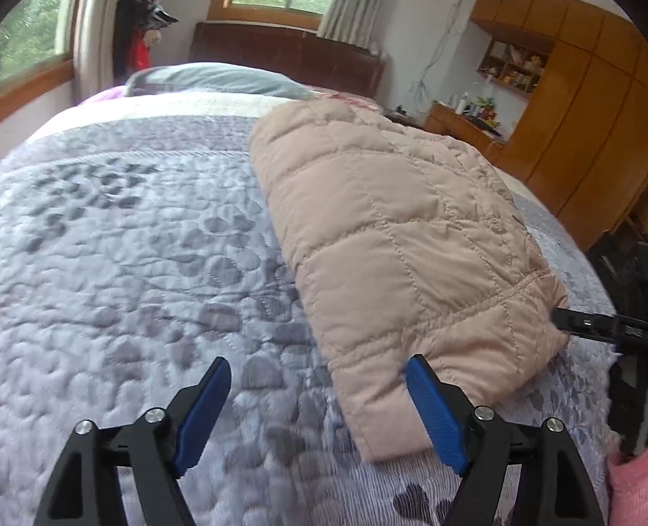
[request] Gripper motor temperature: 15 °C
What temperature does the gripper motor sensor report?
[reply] 15 °C
[request] Checking: how far is the bed at (95, 272) from my camera right now in mm?
[reply] Estimated at 144 millimeters.
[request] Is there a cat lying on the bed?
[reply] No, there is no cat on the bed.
[request] how about the pillow at (211, 79), is it farther than 1000 millimeters from the camera
Return a boolean.
[reply] false
[request] Say the depth of the spot at (365, 351). I need it in mm.
[reply] I'd say 114 millimeters.
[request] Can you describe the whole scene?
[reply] This is a bedroom where a bed with a grey patterned quilt fills most of the view, and a padded beige item lies folded on top. Behind it are a dark headboard, windows with light curtains and wooden cabinets on the right. Black gripper fingers with blue pads reach in from the bottom, and part of another black device shows at the right edge.
[request] i need the depth for the spot at (370, 276)
I need it in mm.
[reply] It's about 127 millimeters away.
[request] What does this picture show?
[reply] A folded, quilted beige item lies on a bed with a grey patterned cover, with black and blue gripper fingers in the foreground.
